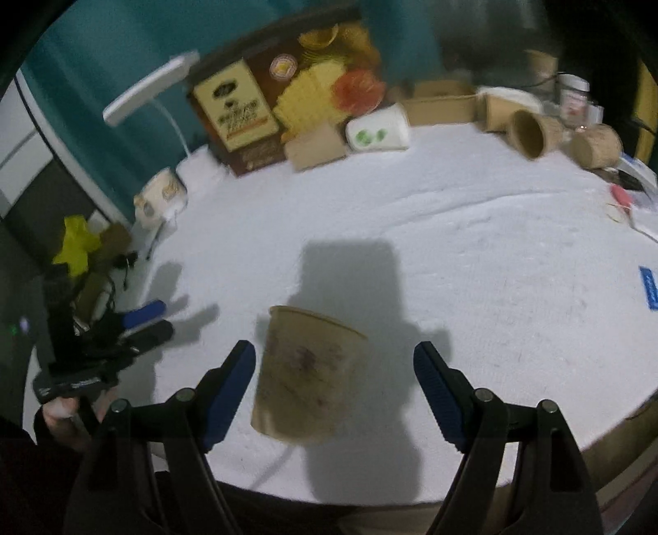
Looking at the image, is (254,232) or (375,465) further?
(254,232)

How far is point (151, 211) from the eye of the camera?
46.3cm

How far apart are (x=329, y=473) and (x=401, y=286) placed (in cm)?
16.8

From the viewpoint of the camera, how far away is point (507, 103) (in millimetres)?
245

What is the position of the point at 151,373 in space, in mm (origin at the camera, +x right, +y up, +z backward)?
(-235, -127, -246)

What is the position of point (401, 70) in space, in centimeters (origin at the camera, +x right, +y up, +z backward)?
(13.4, 39.7, -35.3)

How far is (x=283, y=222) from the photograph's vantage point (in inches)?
12.81

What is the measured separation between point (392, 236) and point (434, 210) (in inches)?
2.27

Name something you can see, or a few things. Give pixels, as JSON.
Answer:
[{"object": "brown paper cup", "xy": [306, 375]}]

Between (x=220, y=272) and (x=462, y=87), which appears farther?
(x=462, y=87)

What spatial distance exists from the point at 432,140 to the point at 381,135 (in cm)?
9.3

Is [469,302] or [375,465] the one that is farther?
[469,302]

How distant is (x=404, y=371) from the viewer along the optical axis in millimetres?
176

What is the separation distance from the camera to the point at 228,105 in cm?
33.6

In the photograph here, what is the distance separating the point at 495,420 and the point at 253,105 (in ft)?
1.56

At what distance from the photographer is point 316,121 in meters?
0.37

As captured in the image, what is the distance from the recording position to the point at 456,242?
22.2 centimetres

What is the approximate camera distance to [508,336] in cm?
15.8
